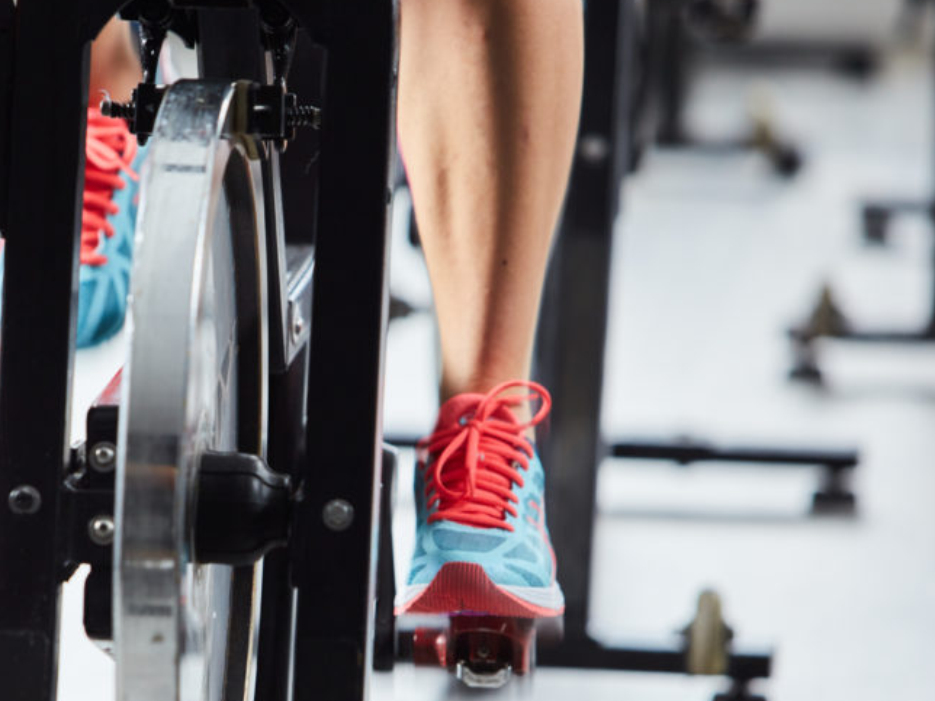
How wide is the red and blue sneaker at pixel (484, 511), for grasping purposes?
About 0.3 ft, judging by the image.
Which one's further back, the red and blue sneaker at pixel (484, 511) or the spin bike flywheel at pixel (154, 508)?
The red and blue sneaker is deeper.
